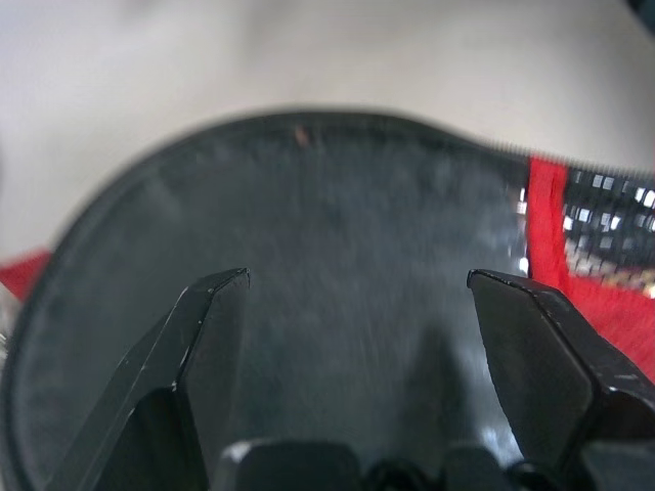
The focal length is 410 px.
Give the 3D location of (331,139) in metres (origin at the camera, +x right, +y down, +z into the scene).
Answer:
(0.000, -0.040, 0.149)

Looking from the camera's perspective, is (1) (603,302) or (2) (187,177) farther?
(2) (187,177)

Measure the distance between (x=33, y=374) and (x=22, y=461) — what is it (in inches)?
0.94

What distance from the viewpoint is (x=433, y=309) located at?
4.66 inches

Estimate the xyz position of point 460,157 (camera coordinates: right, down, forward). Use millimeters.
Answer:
(44, -31, 135)

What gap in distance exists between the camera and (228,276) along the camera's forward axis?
0.095 metres

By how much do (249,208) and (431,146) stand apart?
6.7 centimetres

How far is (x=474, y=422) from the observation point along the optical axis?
10.2 centimetres

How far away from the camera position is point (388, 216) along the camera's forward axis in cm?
13.3

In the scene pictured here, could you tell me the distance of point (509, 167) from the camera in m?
0.129

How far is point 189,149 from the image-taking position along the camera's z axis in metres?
0.156

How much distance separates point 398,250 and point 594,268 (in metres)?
0.055

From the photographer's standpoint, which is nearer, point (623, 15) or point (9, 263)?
point (9, 263)

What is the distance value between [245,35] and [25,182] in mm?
120

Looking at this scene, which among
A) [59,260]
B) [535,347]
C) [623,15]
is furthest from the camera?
[623,15]

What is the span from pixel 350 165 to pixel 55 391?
11.7 centimetres

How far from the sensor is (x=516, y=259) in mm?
119

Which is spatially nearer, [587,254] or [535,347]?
[535,347]

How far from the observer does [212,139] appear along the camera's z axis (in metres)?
0.156

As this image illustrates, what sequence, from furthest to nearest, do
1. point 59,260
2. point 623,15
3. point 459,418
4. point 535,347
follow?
1. point 623,15
2. point 59,260
3. point 459,418
4. point 535,347

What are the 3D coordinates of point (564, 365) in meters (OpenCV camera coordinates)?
(0.038, 0.019, 0.066)

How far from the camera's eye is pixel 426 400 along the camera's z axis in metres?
0.107
